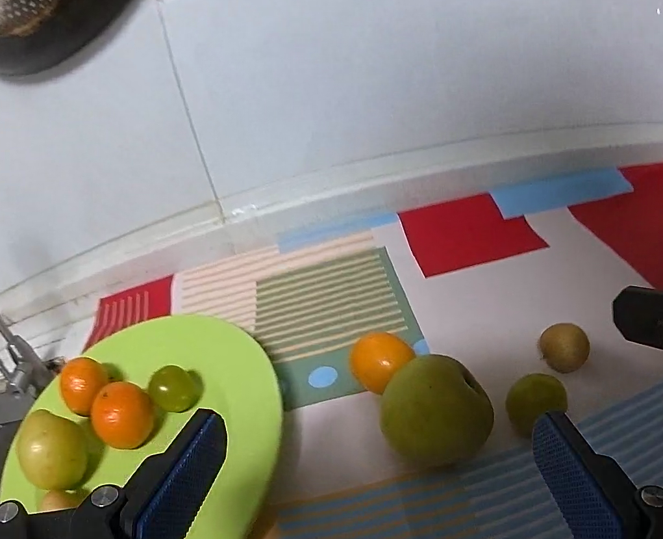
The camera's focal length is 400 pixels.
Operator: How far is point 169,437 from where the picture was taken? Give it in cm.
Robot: 21 cm
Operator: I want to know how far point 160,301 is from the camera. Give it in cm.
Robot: 32 cm
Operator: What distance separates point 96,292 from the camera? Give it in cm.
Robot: 35 cm
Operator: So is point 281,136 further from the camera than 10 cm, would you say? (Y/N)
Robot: Y
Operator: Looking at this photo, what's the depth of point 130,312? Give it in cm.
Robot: 32 cm
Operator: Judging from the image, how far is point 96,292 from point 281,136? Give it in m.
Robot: 0.24 m
